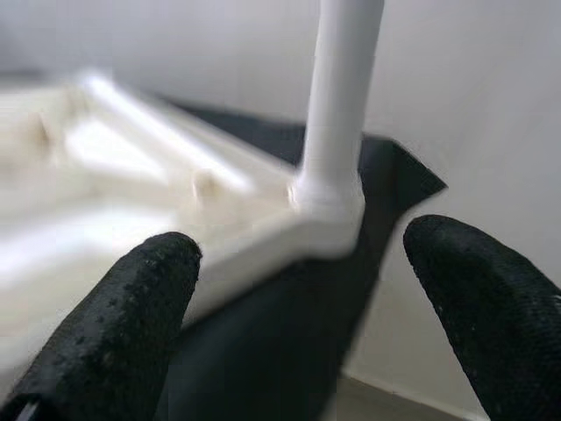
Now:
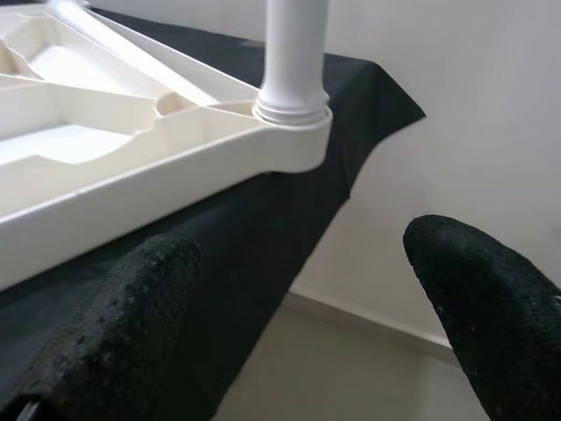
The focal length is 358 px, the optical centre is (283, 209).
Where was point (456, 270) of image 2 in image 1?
on the gripper
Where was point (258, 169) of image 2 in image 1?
[294, 259]
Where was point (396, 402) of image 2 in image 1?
out of view
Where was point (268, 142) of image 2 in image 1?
[306, 231]
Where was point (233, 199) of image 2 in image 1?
[271, 293]
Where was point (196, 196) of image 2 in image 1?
[234, 289]
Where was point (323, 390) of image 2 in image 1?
out of view
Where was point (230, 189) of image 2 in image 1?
[267, 280]
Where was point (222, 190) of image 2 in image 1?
[259, 281]
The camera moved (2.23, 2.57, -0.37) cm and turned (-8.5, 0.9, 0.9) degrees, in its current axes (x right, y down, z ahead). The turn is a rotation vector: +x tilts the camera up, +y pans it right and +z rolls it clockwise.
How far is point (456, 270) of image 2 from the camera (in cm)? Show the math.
Match in image 1: it moves with the camera, so can't triangulate
Depth ≈ 8.0 cm
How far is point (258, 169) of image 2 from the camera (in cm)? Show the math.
Match in image 1: (294, 259)
Lens distortion: small
With the camera's turn undone = (294, 259) rotated by (8.5, -0.9, -0.9) degrees = (289, 205)
Shift in y = 205 − 169 = 36 px
Pixels from centre = 205 − 209 = -4 px
Depth = (focal length × move down − pixels from centre × move ahead) / shift = (358 × 2.57 − (-4) × (-0.37)) / 36 = (920.06 − 1.48) / 36 = 918.58 / 36 = 25.5 cm
